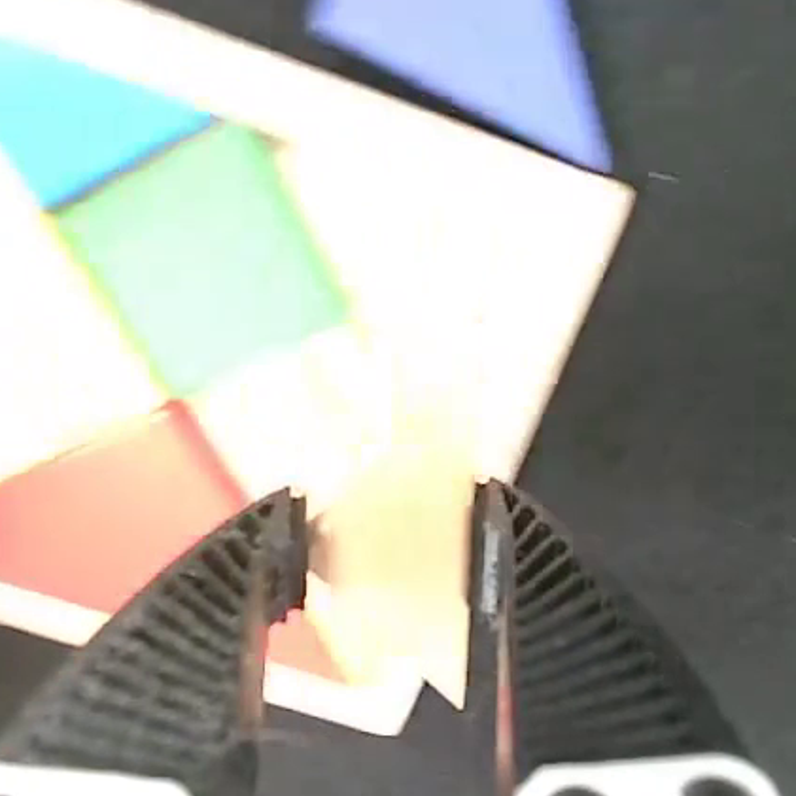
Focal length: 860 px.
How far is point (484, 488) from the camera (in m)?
0.129
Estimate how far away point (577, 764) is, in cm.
8.1
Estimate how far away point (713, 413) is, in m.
0.156
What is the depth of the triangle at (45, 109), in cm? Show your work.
Actual size ≈ 1.9 cm
Edge pixels: (23, 172), (62, 62)
Size in the image = sqrt((62 - 23)^2 + (172 - 62)^2) = 117 px
Distance from the camera = focal length * actual size / size in the image = 860 * 1.9 / 117 = 14.0 cm
